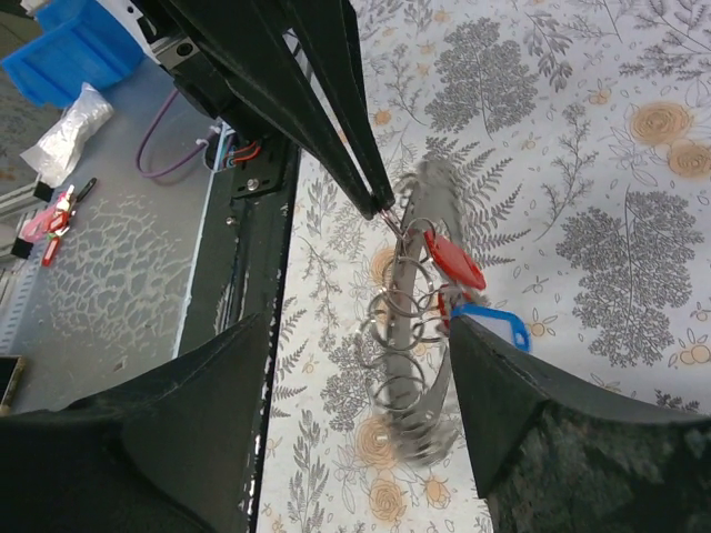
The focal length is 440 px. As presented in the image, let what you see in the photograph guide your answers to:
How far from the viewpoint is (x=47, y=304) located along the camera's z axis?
2.023 ft

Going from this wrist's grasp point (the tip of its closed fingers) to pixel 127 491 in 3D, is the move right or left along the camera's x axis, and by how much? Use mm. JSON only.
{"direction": "left", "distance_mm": 34}

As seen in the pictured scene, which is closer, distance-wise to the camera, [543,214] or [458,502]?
[458,502]

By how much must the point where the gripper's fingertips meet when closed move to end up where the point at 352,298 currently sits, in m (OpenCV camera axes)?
(-0.005, 0.006, 0.246)

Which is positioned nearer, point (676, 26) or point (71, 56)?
point (676, 26)

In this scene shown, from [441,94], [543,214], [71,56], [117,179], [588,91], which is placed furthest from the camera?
[71,56]

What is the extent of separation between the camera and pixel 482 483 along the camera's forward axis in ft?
0.363

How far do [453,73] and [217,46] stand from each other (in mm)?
387

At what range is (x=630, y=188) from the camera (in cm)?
32.3

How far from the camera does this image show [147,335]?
49.5 centimetres

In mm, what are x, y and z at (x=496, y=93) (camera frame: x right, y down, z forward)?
(129, -168, 409)

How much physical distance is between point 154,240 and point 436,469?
0.442 m

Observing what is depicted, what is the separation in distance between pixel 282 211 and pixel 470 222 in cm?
20.8

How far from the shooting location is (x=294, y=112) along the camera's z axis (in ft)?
0.391

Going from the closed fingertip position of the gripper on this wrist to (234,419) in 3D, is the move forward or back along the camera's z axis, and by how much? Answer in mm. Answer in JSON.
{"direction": "back", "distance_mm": 38}

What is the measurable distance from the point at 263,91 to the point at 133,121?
0.710 m

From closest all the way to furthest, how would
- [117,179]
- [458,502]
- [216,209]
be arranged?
[458,502] → [216,209] → [117,179]

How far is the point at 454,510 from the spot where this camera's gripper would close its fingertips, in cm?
21.7

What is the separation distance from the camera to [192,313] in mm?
474

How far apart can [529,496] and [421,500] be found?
0.259 metres

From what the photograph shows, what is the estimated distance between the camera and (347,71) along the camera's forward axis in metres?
0.117

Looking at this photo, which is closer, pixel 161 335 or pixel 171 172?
pixel 161 335

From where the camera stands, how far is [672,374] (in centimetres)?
27.0

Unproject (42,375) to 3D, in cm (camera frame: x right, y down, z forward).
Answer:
(-41.1, 13.6, 55.8)

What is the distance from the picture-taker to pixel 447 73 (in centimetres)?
44.6

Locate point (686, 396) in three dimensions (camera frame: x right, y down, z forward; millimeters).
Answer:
(200, 77, 263)

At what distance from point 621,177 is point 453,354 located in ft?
0.885
